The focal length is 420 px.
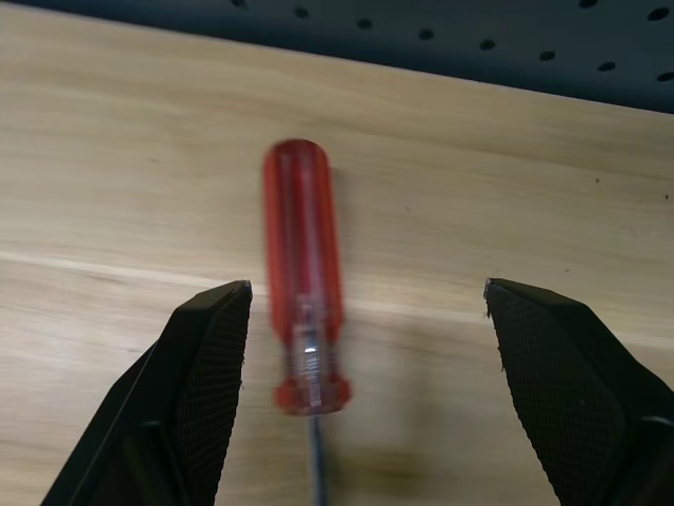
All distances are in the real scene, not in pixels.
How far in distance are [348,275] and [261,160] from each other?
55 millimetres

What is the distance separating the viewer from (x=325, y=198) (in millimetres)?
142

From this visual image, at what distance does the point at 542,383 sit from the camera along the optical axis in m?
0.08

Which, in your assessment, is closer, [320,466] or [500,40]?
[320,466]

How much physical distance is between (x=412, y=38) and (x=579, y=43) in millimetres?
63

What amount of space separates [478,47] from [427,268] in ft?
0.30

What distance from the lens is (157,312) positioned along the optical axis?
139 millimetres

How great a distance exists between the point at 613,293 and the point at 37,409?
0.20 meters

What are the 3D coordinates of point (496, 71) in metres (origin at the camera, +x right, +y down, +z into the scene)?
(0.067, -0.078, 0.174)

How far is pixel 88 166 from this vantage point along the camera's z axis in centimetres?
15.3

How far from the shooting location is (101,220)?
0.15m

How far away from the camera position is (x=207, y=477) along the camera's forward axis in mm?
71

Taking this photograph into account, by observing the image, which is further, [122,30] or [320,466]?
[122,30]

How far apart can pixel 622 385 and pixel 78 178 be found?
0.17 metres

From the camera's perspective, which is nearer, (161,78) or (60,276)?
(60,276)

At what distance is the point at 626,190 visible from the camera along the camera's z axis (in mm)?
166

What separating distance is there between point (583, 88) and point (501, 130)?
43 mm

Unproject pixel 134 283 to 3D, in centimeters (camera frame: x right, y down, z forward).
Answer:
(-6.9, 1.0, 14.1)

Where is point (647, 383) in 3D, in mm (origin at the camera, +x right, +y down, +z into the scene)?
(46, 19, 61)

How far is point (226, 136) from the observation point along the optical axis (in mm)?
160

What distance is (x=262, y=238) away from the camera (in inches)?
5.87
